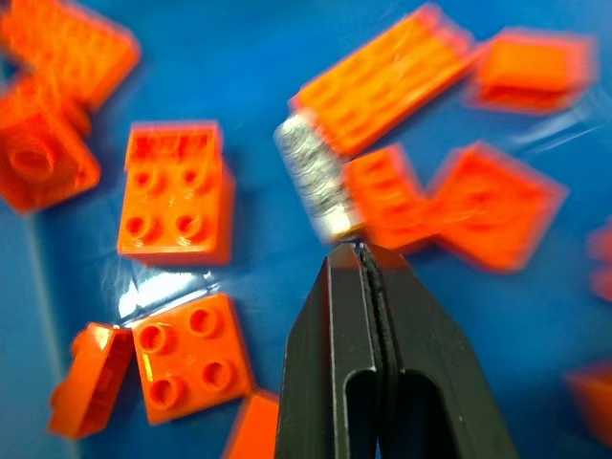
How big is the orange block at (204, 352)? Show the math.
Physical size ≈ 3.1 cm
Opposite edges: (141, 373), (242, 341)
Size in pixels = sqrt((242 - 141)^2 + (373 - 341)^2) = 106 px
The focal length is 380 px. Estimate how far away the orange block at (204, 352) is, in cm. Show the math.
Depth = focal length * physical size / size in pixels = 380 * 3.1 / 106 = 11.1 cm
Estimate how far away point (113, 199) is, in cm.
14.4
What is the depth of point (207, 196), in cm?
12.5
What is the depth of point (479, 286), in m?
0.12
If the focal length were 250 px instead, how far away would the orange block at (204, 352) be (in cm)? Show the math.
Depth = focal length * physical size / size in pixels = 250 * 3.1 / 106 = 7.3 cm
